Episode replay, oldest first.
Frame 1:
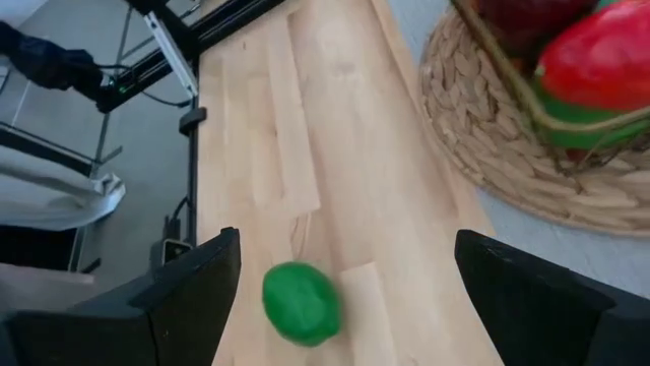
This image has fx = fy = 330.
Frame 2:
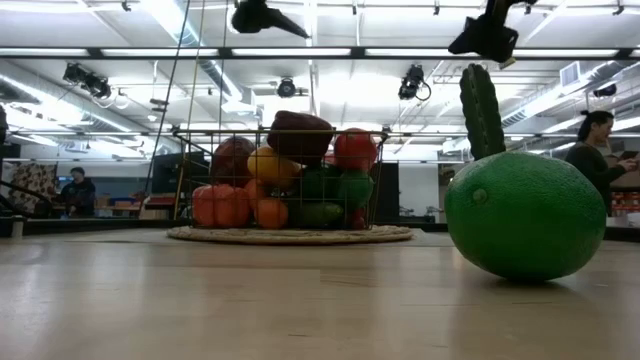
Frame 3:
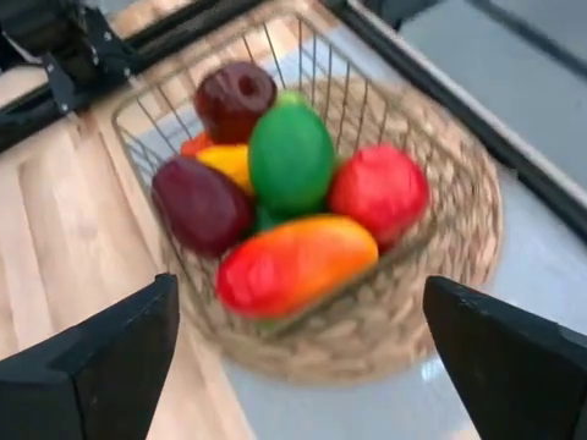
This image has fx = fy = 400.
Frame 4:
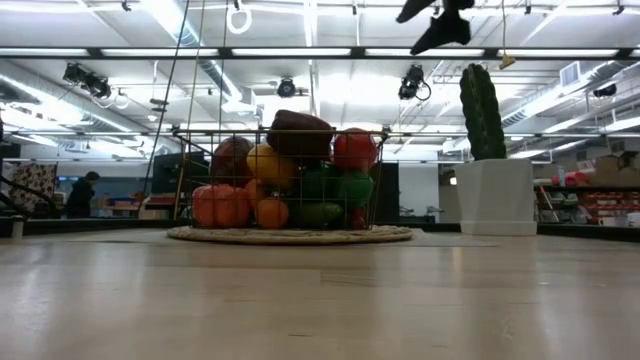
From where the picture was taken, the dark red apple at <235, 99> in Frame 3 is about thirty-six centimetres away.
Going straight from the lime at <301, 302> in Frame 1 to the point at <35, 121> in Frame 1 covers four hundred fourteen centimetres.
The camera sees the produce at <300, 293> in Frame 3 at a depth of twenty-seven centimetres.
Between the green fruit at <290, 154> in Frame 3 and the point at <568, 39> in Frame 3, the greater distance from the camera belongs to the point at <568, 39> in Frame 3.
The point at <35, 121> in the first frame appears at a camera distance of three hundred twenty-two centimetres.
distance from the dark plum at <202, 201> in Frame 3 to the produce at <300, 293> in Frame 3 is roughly ten centimetres
